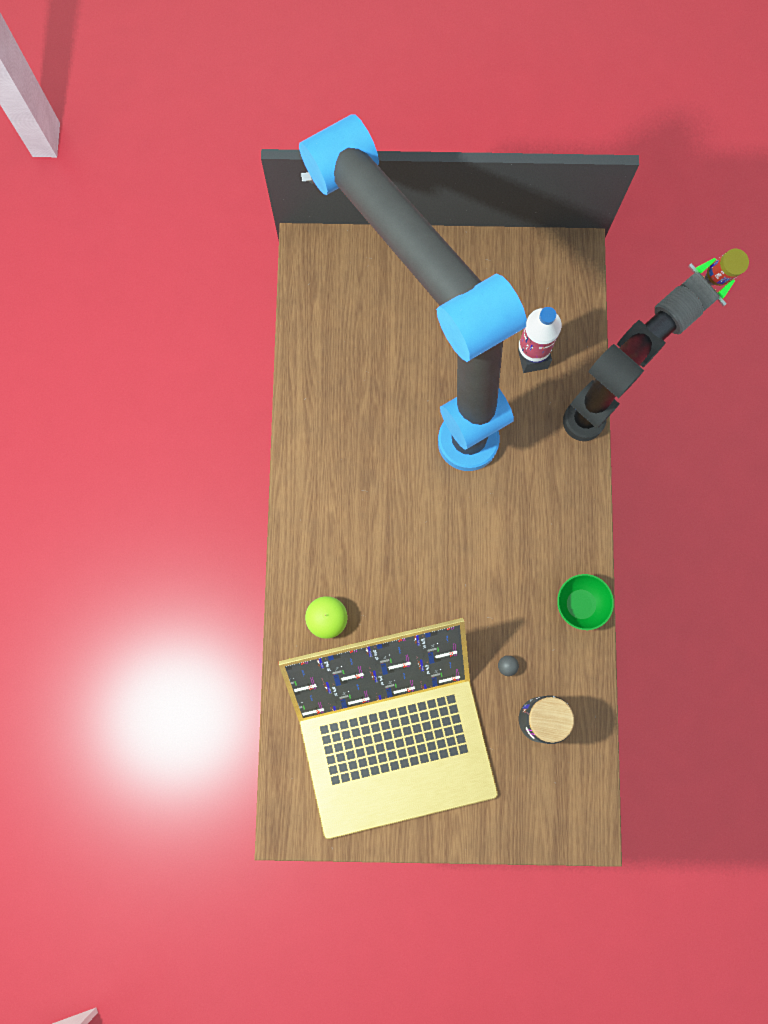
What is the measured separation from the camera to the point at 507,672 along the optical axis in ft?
6.397

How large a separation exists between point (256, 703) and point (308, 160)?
5.290 feet

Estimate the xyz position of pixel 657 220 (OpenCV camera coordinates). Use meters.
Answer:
(0.831, -0.886, 3.136)

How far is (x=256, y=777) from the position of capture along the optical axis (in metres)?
2.812

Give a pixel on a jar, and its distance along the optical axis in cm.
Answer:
(546, 719), 183.4 cm

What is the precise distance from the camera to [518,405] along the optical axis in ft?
6.853

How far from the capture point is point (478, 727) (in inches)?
76.84

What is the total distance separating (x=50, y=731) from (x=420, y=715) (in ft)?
4.392

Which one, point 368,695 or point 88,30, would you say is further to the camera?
point 88,30

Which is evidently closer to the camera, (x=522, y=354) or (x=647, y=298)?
(x=522, y=354)

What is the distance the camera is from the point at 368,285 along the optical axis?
213.9 centimetres

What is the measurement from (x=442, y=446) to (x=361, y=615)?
0.368 m

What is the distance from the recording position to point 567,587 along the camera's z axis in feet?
6.552

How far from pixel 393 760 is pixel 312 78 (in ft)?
7.367

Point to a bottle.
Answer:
(540,334)

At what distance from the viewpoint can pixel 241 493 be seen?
296.7 centimetres

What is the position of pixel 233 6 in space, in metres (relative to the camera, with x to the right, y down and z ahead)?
(-0.478, -1.605, 3.277)

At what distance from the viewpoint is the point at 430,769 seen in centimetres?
193.6

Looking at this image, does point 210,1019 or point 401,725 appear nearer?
point 401,725
